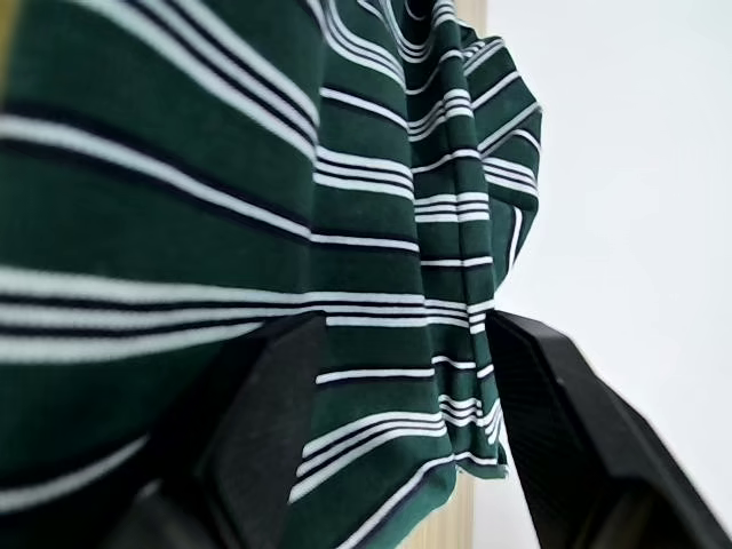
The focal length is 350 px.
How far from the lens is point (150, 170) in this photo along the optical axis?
7.8cm

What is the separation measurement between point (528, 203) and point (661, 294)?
1.107 feet

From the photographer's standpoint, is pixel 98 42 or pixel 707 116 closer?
pixel 98 42

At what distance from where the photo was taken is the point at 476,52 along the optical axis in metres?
0.204

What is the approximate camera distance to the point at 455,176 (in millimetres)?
167

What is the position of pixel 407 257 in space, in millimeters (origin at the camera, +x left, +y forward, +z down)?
(-15, 137, -15)

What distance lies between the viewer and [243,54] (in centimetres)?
8.9

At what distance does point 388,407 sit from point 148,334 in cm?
8.5

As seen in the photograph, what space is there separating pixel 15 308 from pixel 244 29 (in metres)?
0.082

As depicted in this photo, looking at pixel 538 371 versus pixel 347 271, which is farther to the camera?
pixel 347 271

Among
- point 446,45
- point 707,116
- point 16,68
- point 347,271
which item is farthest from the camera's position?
point 707,116

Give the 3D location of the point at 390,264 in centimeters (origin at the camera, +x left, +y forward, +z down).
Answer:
(-0.8, 13.4, -1.2)

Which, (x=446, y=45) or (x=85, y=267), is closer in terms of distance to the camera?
(x=85, y=267)

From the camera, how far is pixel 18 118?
2.32 inches

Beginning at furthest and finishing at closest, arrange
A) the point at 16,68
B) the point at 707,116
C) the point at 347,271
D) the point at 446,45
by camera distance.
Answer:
the point at 707,116 > the point at 446,45 > the point at 347,271 > the point at 16,68

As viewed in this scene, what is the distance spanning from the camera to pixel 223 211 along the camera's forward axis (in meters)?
0.090

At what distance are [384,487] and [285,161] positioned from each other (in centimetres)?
11.6

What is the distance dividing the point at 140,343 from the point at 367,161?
3.81 inches

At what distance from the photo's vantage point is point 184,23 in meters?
0.079

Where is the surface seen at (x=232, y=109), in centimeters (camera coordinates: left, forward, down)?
(3.5, 8.9, -4.8)

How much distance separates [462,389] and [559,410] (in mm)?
113

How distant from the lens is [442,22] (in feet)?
0.579

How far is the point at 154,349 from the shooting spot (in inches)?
3.11
